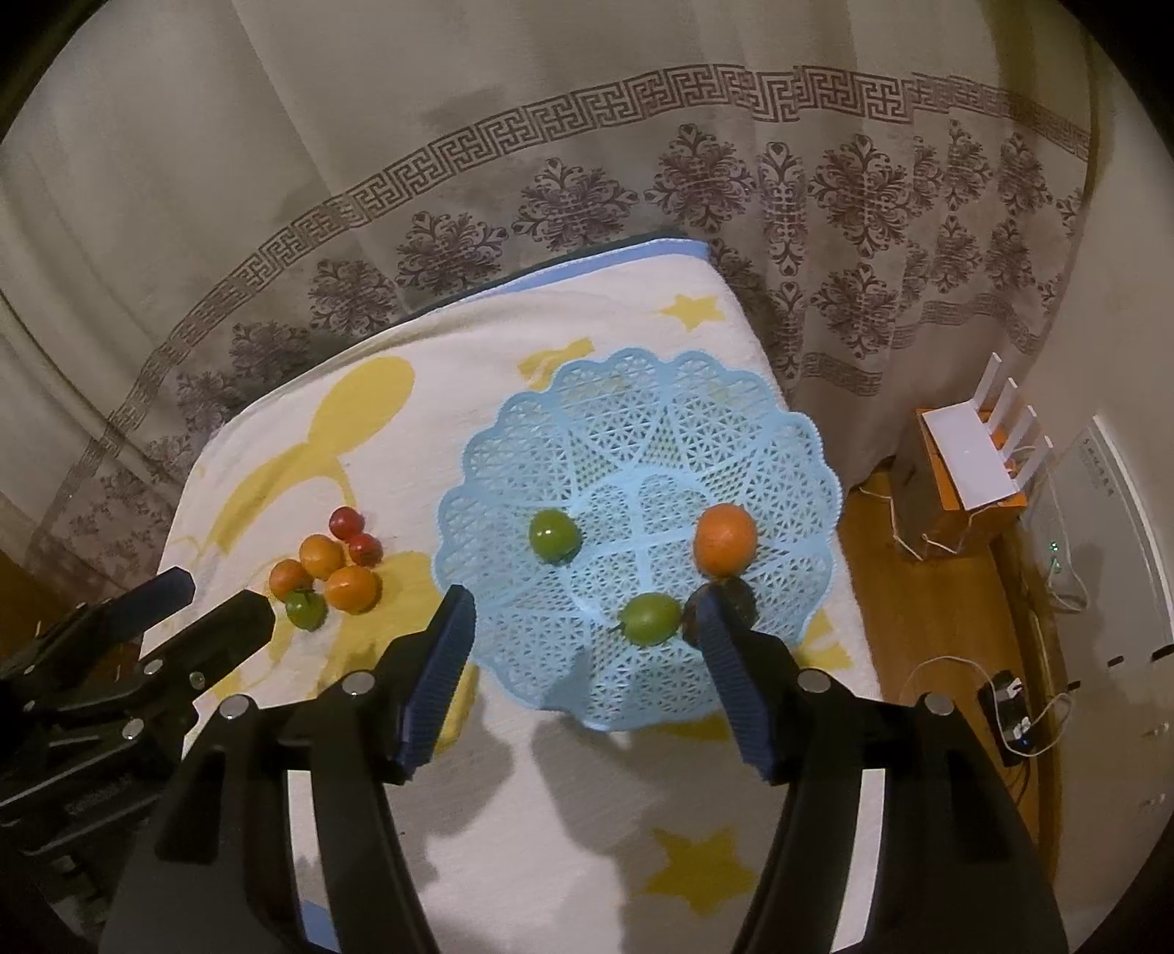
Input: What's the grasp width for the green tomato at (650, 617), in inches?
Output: 1.2 in, roughly.
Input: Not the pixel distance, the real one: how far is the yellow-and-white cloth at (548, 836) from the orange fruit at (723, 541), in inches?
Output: I get 7.5 in.
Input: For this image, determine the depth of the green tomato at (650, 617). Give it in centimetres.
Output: It's roughly 21.9 cm from the lens.
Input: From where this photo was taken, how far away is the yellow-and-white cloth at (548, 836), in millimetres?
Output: Somewhere near 192 mm.
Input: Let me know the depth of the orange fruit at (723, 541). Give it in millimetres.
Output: Around 218 mm.
